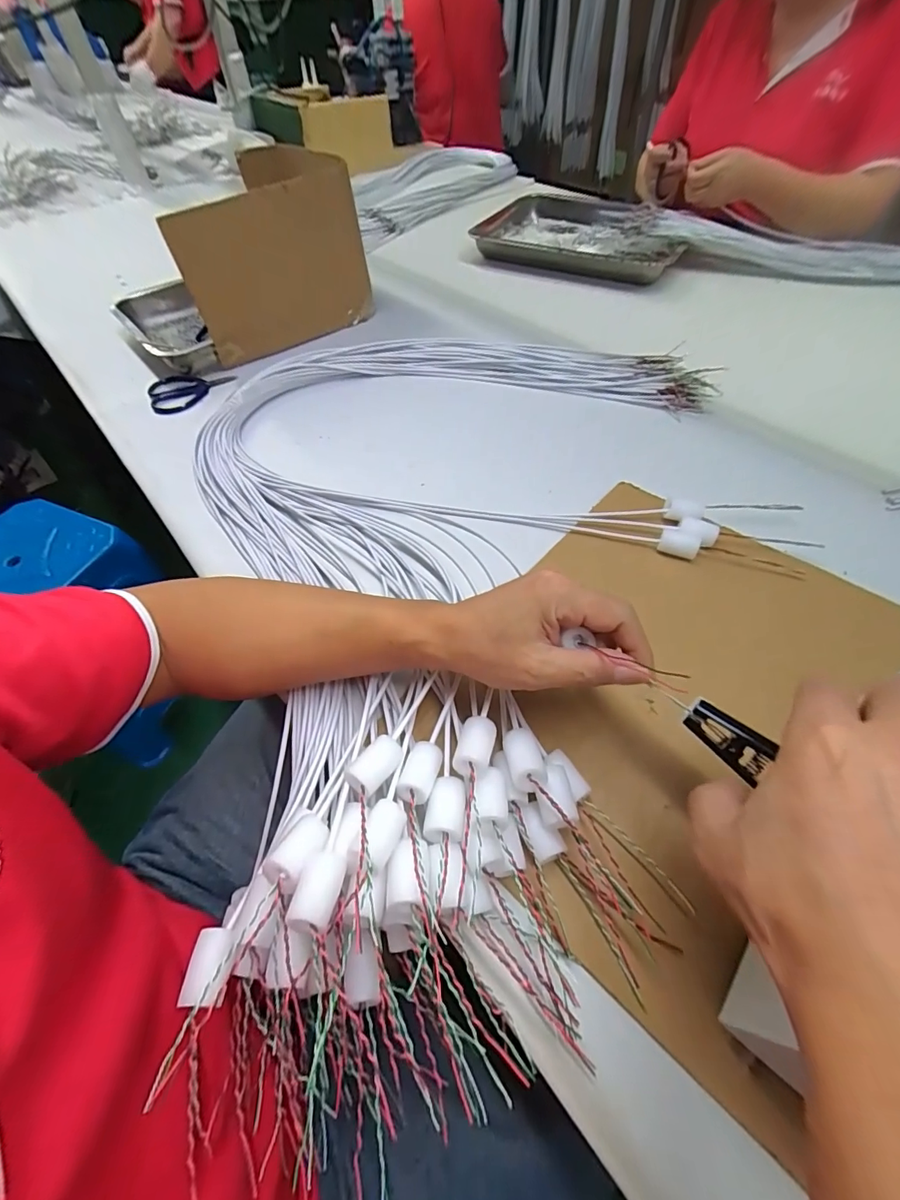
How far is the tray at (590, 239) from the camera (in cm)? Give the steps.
Edge pixels: (480, 222), (681, 256)
Physical span: about 39.1 cm
Apparent span = sqrt((681 - 480)^2 + (256 - 222)^2) = 204 px
Focal length: about 460 px
Distance = focal length * physical span / apparent span = 460 * 39.1 / 204 = 88.2 cm
